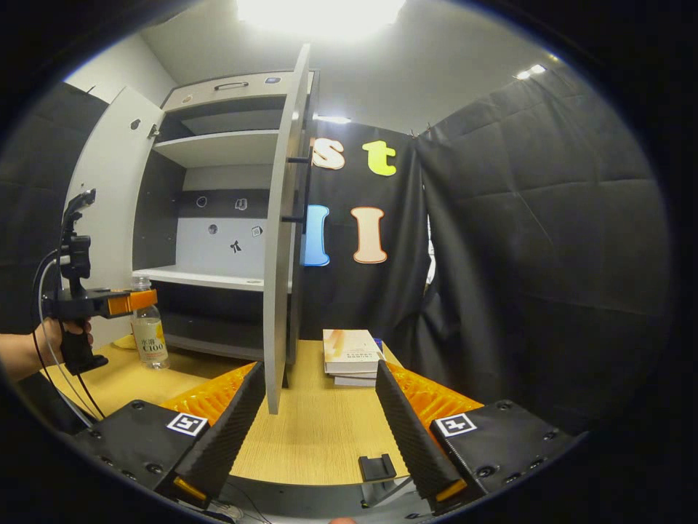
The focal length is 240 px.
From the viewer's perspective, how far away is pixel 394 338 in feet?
3.788

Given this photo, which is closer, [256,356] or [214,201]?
[256,356]

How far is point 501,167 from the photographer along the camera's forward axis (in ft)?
2.203

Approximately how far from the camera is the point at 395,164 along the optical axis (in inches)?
46.66

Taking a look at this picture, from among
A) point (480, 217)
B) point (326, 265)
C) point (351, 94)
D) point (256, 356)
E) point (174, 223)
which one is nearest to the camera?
point (256, 356)

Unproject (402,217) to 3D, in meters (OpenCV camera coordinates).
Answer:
(0.283, -0.263, 1.171)

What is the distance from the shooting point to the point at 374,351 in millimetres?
683

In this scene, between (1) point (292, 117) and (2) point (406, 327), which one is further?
(2) point (406, 327)

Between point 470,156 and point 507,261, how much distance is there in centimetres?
53.3

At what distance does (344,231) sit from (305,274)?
0.291 meters

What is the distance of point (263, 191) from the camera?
0.766m

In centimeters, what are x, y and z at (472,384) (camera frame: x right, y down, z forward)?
(52.7, 55.2, 72.1)

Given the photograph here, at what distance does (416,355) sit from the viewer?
3.569ft

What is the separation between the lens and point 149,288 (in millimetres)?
274

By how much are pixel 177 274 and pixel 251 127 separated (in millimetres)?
658

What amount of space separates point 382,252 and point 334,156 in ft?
1.985

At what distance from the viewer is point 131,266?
0.425m

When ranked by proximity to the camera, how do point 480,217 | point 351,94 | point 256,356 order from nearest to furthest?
1. point 256,356
2. point 480,217
3. point 351,94

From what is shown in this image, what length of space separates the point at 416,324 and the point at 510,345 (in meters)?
0.578

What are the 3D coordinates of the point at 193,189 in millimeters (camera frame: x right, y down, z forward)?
(-591, -326, 705)

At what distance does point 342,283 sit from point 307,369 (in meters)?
0.495

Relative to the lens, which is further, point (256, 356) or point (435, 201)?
point (435, 201)

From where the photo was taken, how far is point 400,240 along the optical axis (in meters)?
1.158
